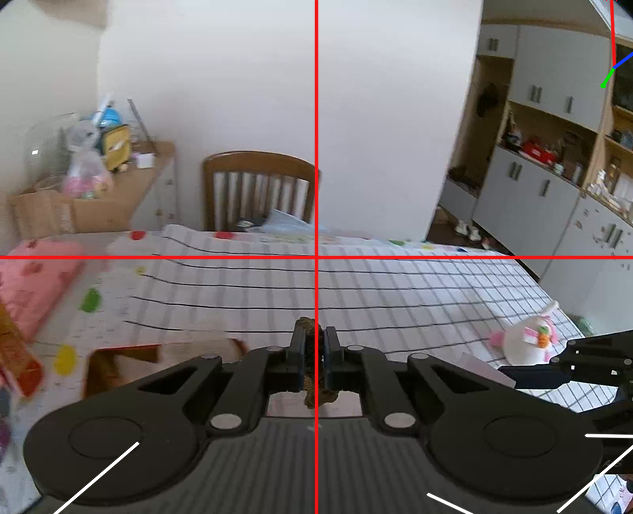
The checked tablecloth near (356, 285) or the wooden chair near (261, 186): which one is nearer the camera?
The checked tablecloth.
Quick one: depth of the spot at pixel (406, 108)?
Approximately 113.7 cm.
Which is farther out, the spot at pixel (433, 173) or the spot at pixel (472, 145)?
The spot at pixel (472, 145).
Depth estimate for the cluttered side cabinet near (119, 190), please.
Approximately 64.7 cm.
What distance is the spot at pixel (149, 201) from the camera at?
Approximately 72.4 cm.
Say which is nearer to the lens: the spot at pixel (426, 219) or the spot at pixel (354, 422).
The spot at pixel (354, 422).
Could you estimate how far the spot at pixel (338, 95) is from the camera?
Approximately 105.1 cm.
